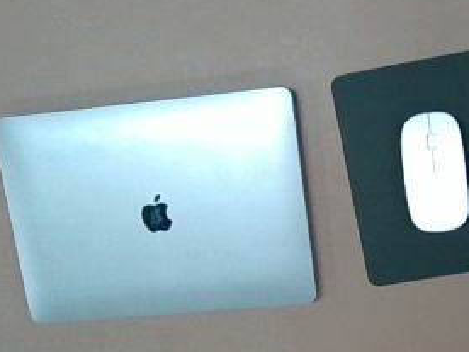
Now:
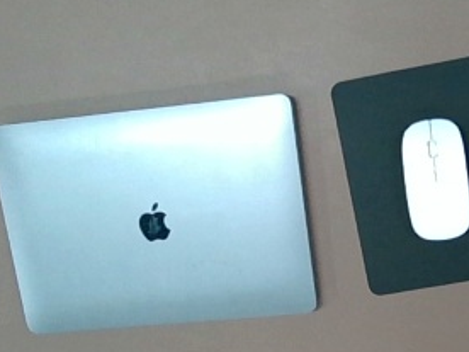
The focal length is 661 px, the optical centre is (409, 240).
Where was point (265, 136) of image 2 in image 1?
[267, 129]
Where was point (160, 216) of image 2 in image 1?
[162, 208]
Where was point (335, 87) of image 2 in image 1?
[335, 80]
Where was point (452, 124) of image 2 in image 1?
[451, 118]
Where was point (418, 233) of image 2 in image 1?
[417, 225]
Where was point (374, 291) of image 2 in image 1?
[373, 282]
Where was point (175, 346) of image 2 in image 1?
[177, 336]
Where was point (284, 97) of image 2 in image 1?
[285, 90]
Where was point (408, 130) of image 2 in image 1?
[407, 122]
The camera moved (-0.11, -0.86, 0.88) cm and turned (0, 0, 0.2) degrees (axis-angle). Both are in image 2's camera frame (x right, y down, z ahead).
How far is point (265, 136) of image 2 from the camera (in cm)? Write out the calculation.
Match in image 1: (267, 129)
Lens distortion: small
Without the rotation = (267, 129) rotated by (0, 0, -0.2) degrees = (267, 129)
Parallax in y = 129 − 136 = -7 px, too small to triangulate
Estimated depth ≈ 62.2 cm
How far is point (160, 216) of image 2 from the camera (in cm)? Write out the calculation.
Match in image 1: (162, 208)
Lens distortion: small
Without the rotation = (162, 208) rotated by (0, 0, -0.2) degrees = (162, 209)
Parallax in y = 209 − 216 = -7 px, too small to triangulate
Estimated depth ≈ 64.3 cm
